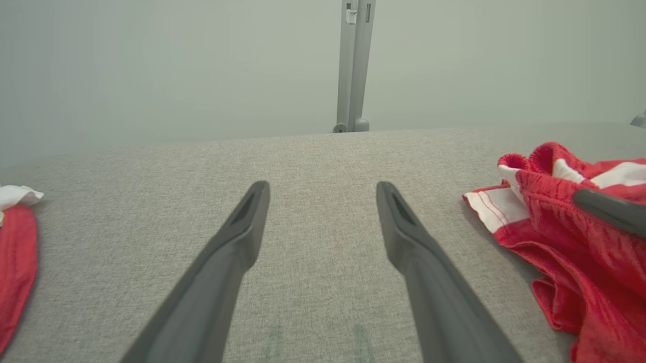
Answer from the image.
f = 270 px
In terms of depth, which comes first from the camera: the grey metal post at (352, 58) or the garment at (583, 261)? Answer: The garment, by the look of it.
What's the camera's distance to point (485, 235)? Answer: 21.6 centimetres, roughly.
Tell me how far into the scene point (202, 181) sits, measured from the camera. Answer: About 26.8 centimetres from the camera.
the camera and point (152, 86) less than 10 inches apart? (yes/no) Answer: no
